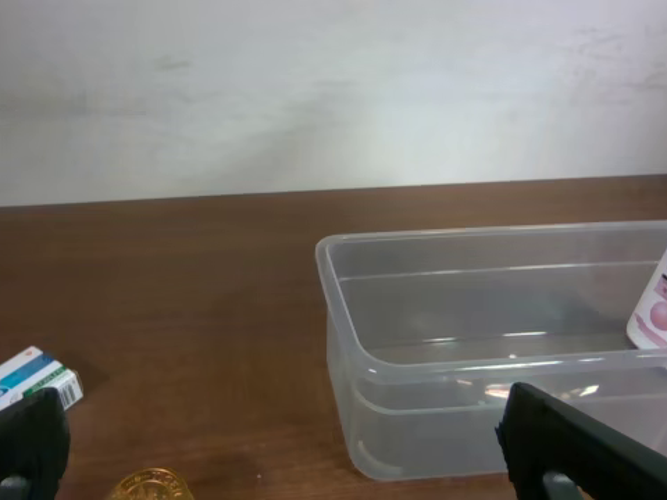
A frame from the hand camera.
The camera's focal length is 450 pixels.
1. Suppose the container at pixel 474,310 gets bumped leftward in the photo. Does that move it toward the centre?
Yes.
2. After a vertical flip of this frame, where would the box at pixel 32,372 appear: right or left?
Left.
